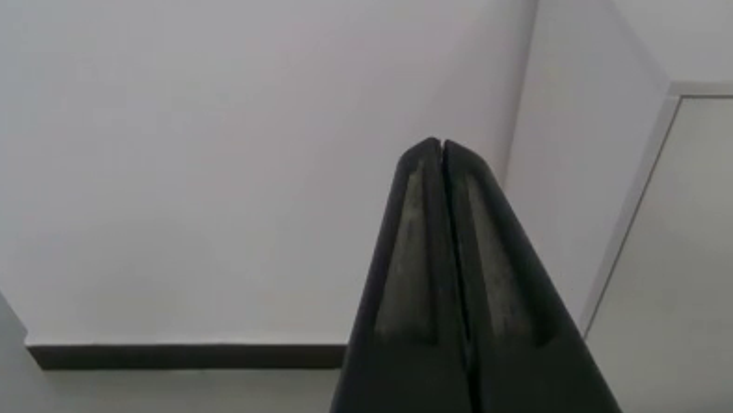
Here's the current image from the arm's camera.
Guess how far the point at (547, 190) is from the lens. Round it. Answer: About 0.57 meters from the camera.
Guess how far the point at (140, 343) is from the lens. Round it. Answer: About 0.97 meters from the camera.
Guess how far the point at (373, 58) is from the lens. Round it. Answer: About 0.62 meters from the camera.
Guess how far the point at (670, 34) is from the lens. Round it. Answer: About 0.37 meters from the camera.
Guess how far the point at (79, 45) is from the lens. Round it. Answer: About 0.61 meters from the camera.
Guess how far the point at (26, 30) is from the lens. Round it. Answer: About 0.59 meters from the camera.
